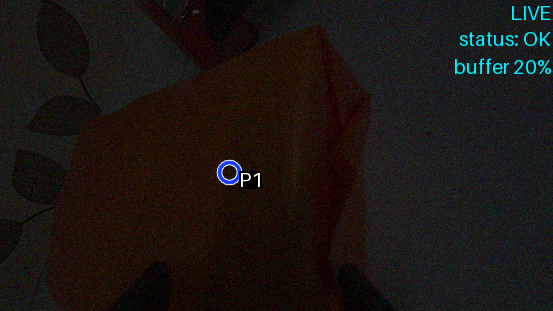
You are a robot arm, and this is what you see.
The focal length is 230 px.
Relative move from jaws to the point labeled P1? 0.9 centimetres left / 3.6 centimetres up / 1.9 centimetres forward.
